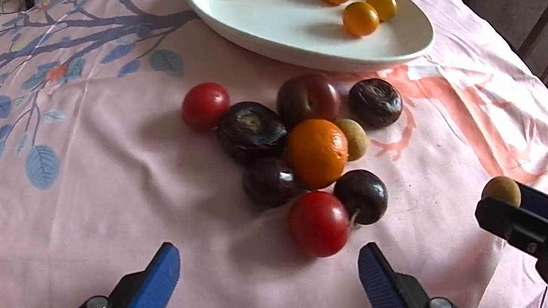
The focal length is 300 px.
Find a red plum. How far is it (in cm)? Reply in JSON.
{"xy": [318, 224], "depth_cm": 13.4}
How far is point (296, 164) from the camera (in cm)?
15.4
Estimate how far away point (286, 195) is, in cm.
14.7
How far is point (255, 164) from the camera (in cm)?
15.0
